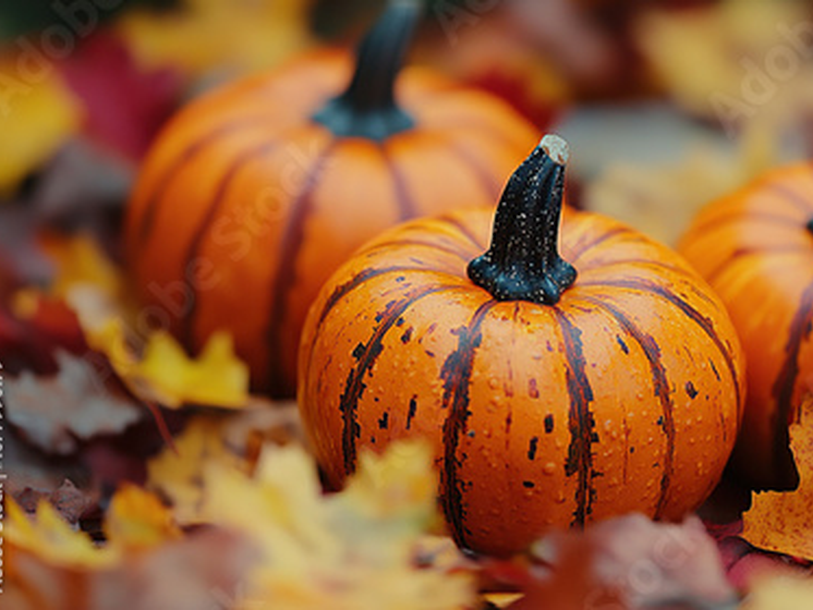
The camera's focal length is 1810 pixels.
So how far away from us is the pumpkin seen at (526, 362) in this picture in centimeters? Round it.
47 cm
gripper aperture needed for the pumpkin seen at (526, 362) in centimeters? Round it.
12 cm
